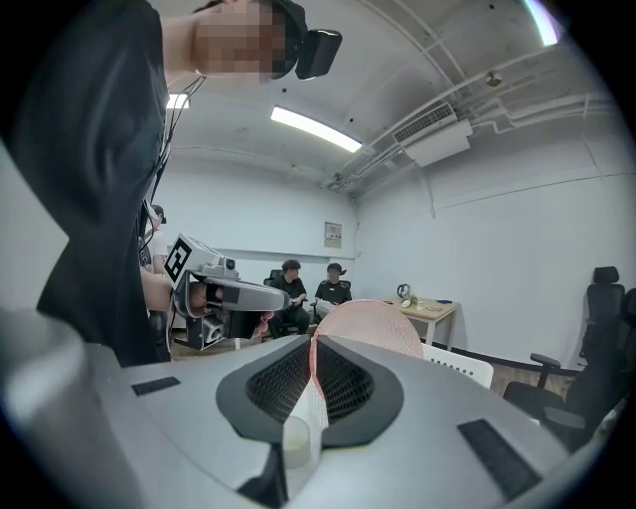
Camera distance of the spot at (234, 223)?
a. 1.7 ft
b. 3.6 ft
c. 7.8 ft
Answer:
c.
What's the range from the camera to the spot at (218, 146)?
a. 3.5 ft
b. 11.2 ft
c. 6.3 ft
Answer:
c.
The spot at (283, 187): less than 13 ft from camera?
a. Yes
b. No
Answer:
a.
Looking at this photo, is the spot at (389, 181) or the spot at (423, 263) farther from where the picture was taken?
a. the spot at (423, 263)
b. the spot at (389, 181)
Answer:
b.
